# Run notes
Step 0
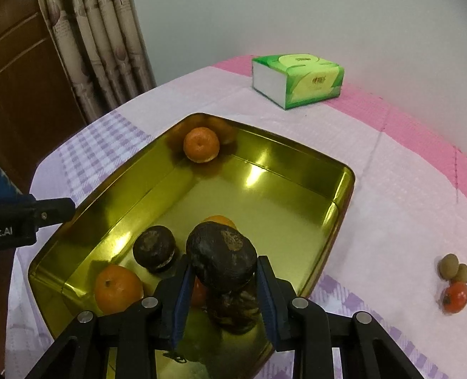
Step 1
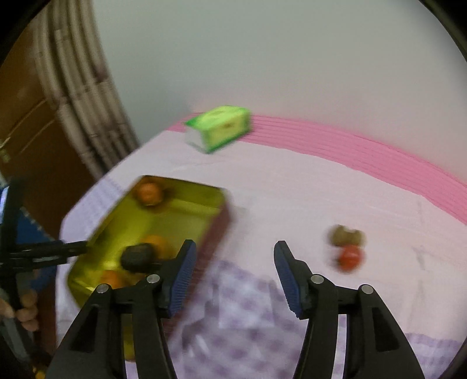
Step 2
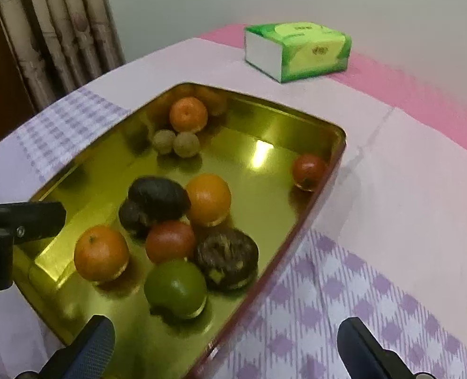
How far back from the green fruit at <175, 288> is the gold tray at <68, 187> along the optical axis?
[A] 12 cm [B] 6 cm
[B] 6 cm
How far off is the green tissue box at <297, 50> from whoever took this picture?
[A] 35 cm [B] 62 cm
[A] 35 cm
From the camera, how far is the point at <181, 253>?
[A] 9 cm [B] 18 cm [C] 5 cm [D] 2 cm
[B] 18 cm
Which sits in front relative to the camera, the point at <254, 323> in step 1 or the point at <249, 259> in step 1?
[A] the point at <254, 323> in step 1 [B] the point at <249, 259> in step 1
[A] the point at <254, 323> in step 1
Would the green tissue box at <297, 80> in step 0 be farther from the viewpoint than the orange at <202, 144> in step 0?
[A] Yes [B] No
[A] Yes
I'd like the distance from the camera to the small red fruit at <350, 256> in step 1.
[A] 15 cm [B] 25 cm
[A] 15 cm
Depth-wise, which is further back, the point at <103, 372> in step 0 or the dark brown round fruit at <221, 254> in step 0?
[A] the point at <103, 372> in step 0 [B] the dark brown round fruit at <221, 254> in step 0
[B] the dark brown round fruit at <221, 254> in step 0
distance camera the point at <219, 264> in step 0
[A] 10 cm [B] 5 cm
[A] 10 cm
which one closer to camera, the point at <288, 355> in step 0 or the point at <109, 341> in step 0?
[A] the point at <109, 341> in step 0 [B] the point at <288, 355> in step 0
[A] the point at <109, 341> in step 0
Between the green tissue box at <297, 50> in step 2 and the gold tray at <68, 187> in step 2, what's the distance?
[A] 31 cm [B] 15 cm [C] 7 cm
[A] 31 cm
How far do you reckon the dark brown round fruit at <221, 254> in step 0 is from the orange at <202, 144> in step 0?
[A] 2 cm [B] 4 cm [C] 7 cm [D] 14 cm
[D] 14 cm
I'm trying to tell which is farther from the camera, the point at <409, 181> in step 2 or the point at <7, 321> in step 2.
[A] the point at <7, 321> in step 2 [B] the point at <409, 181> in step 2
[B] the point at <409, 181> in step 2
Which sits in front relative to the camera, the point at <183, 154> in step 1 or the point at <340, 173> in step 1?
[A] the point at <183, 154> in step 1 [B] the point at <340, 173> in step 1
[B] the point at <340, 173> in step 1
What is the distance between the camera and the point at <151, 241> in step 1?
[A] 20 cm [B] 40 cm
[A] 20 cm
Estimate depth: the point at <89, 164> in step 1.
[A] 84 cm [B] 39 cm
[A] 84 cm
